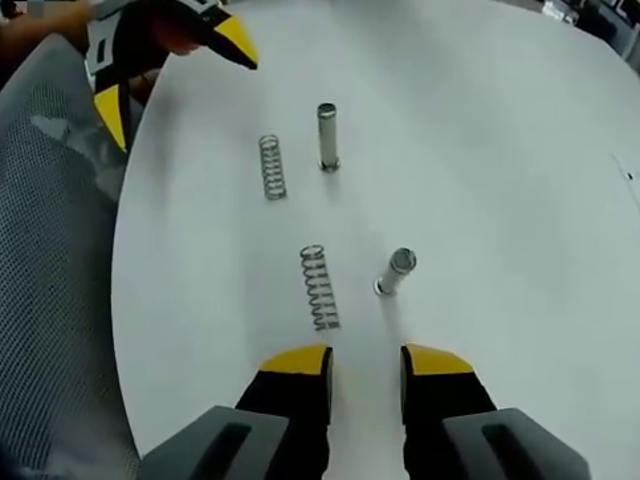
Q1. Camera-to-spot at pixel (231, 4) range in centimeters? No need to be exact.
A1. ~37 cm

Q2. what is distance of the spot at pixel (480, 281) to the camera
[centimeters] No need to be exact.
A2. ~17 cm

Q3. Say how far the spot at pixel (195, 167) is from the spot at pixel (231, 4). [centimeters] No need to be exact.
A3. ~41 cm

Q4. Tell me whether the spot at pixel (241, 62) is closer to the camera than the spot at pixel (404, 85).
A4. Yes

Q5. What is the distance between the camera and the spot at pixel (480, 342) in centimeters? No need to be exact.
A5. ~15 cm

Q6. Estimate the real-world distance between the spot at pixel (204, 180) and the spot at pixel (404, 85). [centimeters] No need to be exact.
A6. ~21 cm

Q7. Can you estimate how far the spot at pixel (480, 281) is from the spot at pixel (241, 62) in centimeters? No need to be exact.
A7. ~23 cm

